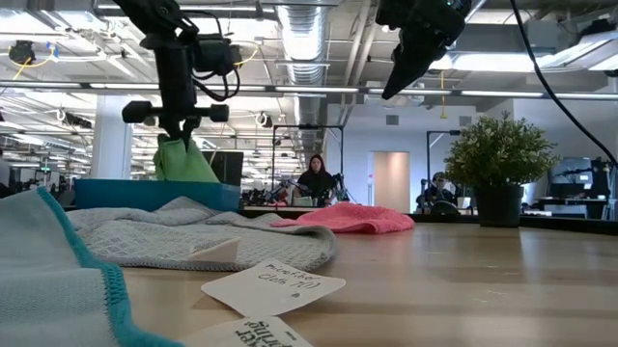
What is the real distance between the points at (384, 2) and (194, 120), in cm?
38.7
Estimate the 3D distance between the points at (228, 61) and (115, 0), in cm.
19.5
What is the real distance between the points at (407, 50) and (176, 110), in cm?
40.5
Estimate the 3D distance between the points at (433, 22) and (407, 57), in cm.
6.3
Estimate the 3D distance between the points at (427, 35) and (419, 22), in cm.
4.3
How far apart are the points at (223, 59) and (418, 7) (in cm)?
36.8
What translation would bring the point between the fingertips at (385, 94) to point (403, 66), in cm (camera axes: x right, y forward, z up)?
1.3, -3.9, 2.8
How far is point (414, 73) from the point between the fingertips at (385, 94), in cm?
5.2
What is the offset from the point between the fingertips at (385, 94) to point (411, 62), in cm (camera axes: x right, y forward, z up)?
2.4, -4.1, 3.3
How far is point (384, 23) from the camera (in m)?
0.467
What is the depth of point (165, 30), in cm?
53.0
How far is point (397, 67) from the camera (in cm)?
41.5
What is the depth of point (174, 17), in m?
0.521
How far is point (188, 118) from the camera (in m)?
0.601
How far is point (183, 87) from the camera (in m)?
0.553
